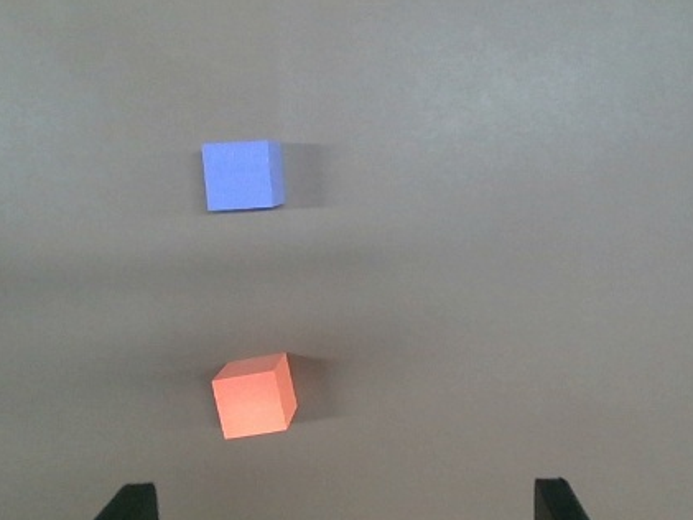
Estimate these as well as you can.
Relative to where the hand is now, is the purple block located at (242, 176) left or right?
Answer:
left
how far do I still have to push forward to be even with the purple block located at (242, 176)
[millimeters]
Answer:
421
